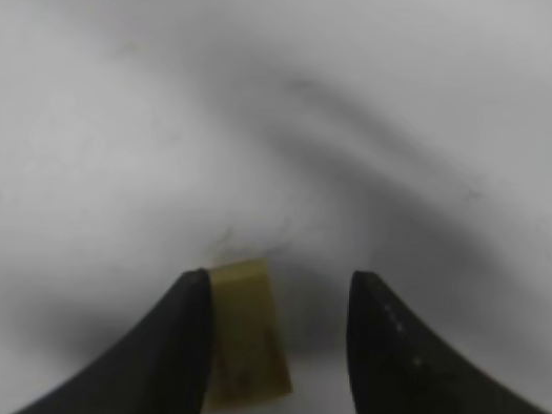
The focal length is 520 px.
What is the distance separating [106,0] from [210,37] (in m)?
0.026

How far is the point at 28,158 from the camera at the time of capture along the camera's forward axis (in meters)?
0.127

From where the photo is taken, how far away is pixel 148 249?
0.437 feet

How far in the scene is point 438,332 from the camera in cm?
14.3

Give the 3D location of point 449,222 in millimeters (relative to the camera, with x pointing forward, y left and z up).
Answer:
(139, -46, -4)

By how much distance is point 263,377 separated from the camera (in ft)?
0.421

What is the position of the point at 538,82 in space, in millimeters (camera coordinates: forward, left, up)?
(136, -69, 33)

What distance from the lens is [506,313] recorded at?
14.4cm

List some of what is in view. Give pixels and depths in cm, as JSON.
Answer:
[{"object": "yellow eraser", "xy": [245, 331], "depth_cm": 12.6}]

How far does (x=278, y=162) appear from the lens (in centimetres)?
13.3

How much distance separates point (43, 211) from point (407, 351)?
9.3 cm

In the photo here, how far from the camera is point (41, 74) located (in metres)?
0.124

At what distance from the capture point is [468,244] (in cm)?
14.1

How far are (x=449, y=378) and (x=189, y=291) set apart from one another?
5.1 centimetres

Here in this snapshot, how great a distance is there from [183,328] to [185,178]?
1.87 inches
